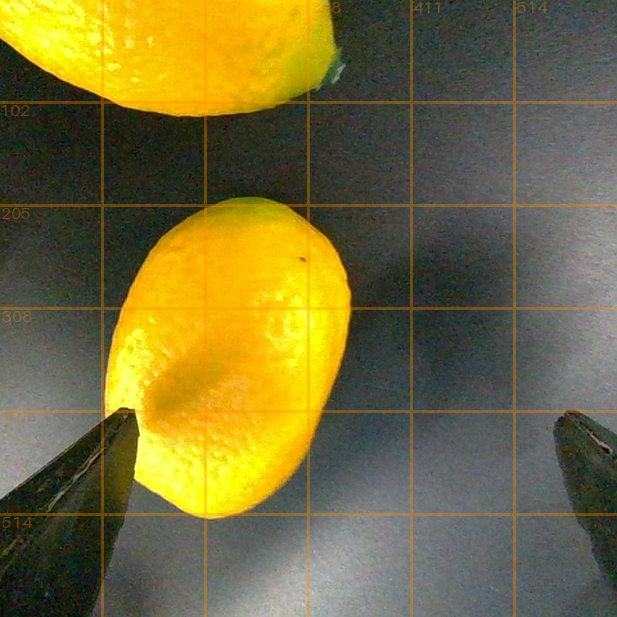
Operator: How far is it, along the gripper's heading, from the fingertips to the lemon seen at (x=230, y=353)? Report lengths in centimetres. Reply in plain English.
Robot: The lemon seen at (x=230, y=353) is 1.3 cm ahead.
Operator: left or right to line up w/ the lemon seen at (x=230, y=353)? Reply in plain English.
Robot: That's left.
